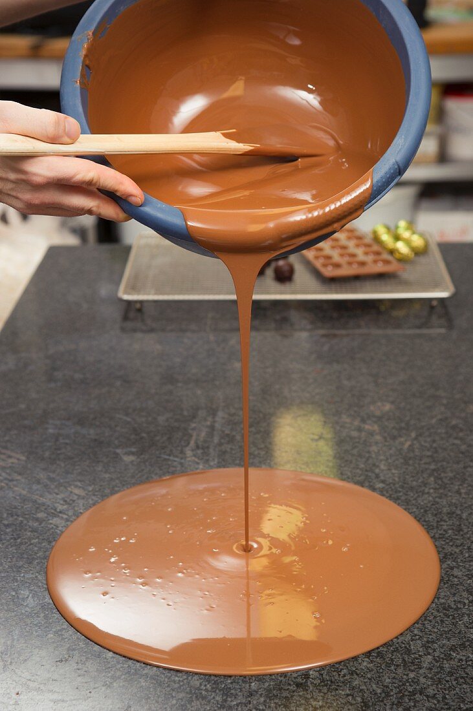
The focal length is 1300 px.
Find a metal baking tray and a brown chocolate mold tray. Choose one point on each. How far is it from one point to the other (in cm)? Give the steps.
Metal baking tray: pixel (215, 280), depth ~ 170.6 cm
Brown chocolate mold tray: pixel (351, 256), depth ~ 175.4 cm
Offset across the image ~ 18.6 cm
Depth offset = 175.4 - 170.6 = 4.8 cm
Total distance = sqrt(offset across the image**2 + depth offset**2) = sqrt(18.6**2 + 4.8**2) = 19.2 cm
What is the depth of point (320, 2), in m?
1.31
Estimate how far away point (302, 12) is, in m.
1.33
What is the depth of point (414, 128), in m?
1.21
